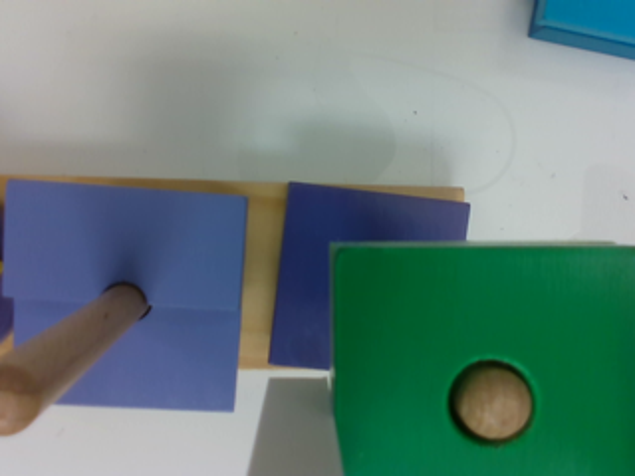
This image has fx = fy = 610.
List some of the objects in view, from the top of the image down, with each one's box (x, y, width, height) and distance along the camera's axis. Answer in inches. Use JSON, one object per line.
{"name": "blue block", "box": [4, 180, 242, 231], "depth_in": 7.9}
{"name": "blue block", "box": [270, 182, 200, 187], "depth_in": 10.4}
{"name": "blue block", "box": [0, 296, 14, 45], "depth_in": 10.0}

